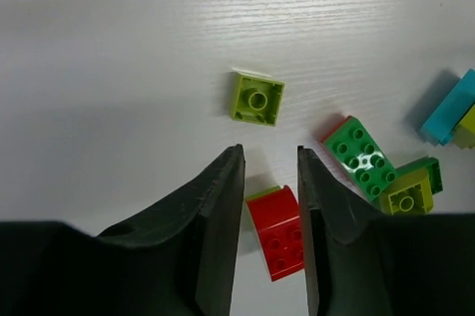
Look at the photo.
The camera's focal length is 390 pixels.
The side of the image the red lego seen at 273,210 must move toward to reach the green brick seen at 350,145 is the right.
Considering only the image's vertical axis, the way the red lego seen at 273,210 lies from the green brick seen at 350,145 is down.
